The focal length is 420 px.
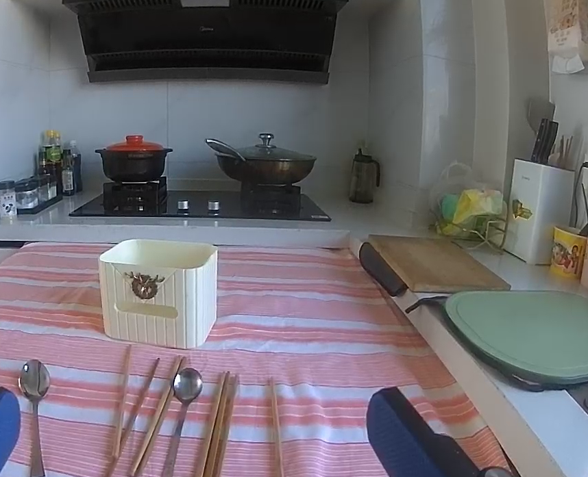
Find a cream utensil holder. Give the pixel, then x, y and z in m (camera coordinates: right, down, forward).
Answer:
[158,291], at (-0.184, 0.072, 0.550)

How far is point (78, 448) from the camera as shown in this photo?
13.71 inches

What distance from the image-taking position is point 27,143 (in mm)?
1224

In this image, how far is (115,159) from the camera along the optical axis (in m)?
1.193

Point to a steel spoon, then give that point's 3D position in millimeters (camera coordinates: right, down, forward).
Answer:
(35, 417), at (-278, 202, 370)

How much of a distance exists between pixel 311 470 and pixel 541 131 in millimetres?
950

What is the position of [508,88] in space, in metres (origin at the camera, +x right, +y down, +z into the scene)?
(0.604, -0.401, 0.991)

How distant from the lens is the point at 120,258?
24.93 inches

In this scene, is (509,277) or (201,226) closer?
(509,277)

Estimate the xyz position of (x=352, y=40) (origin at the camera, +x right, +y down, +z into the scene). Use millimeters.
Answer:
(266, -772, 1529)

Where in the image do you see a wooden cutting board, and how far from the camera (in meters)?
(432, 263), 0.811 meters

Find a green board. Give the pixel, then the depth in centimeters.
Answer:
[545,335], 54.2 centimeters

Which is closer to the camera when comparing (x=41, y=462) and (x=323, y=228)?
(x=41, y=462)

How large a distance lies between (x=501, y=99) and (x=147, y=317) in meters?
1.049

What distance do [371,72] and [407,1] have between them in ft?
1.357

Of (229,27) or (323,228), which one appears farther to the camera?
(229,27)

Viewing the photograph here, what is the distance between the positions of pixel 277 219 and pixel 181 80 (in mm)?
720

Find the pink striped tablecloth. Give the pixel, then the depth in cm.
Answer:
(336,325), 69.0 cm

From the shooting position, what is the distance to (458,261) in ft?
2.777

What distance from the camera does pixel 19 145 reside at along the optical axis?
1.165m

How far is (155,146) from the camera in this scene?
1.266 meters

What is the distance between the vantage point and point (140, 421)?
0.409 meters
